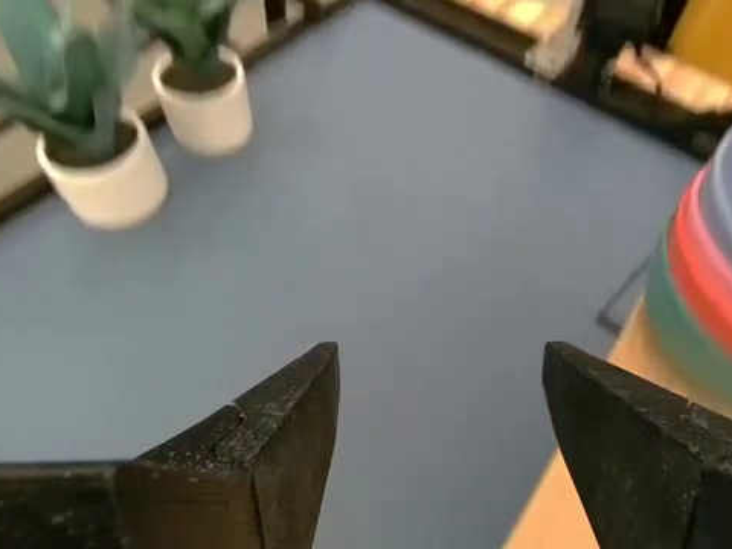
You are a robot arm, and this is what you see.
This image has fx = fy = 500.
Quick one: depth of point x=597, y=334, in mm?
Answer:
480
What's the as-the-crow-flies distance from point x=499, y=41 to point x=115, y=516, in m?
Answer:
0.814
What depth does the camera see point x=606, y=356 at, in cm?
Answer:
46.8
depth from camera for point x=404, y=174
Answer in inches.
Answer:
23.2
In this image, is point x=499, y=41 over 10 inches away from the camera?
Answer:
Yes
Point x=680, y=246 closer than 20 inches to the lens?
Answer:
Yes
